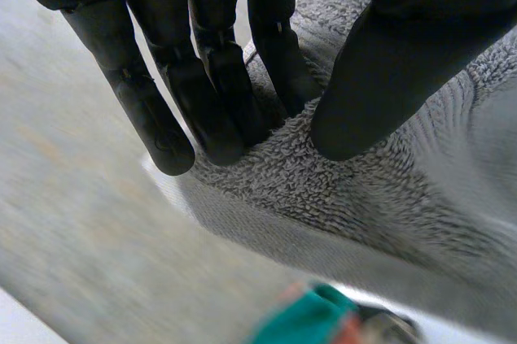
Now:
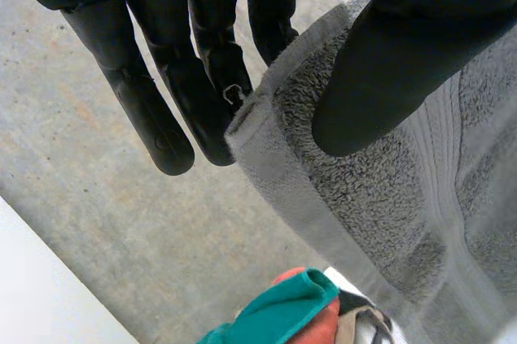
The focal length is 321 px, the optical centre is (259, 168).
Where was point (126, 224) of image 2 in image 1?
[109, 265]
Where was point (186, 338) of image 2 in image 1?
out of view
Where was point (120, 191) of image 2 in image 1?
[98, 229]
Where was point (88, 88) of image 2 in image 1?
[49, 122]
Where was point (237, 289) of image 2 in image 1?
[243, 320]
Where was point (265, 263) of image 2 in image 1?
[270, 286]
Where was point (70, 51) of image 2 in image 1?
[25, 85]
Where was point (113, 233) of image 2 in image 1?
[95, 278]
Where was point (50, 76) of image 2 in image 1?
[5, 115]
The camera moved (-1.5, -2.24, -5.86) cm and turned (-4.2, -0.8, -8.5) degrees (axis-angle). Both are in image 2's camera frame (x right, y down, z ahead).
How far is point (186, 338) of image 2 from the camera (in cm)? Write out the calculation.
Match in image 1: out of view, so can't triangulate
Depth by eye ≈ 68.6 cm
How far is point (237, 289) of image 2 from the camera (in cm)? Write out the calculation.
Match in image 1: (243, 320)
Lens distortion: small
Corrected for the turn = (243, 320) rotated by (4.2, 0.8, 8.5) degrees = (228, 289)
Disparity in x = 228 − 237 = -9 px, too small to triangulate
Depth by eye ≈ 70.0 cm
